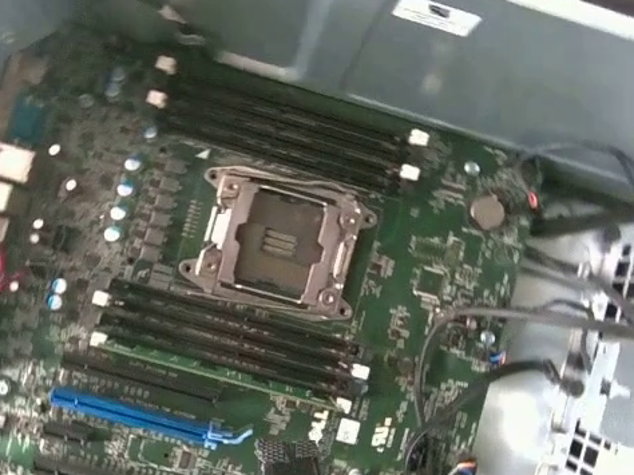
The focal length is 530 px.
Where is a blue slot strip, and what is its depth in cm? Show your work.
Location: (139, 414)
Edge pixels: (50, 398), (243, 441)
Apparent span = √((243 − 50)² + (441 − 398)²) = 198 px
Physical span ≈ 11.0 cm
Depth = focal length × physical span ÷ apparent span = 530 × 11.0 ÷ 198 = 29.4 cm
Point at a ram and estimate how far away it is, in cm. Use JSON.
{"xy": [233, 373], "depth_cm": 28.9}
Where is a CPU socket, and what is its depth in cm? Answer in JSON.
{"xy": [273, 238], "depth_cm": 30.8}
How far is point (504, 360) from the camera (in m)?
0.308
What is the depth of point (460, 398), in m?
0.297
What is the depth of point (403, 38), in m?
0.228
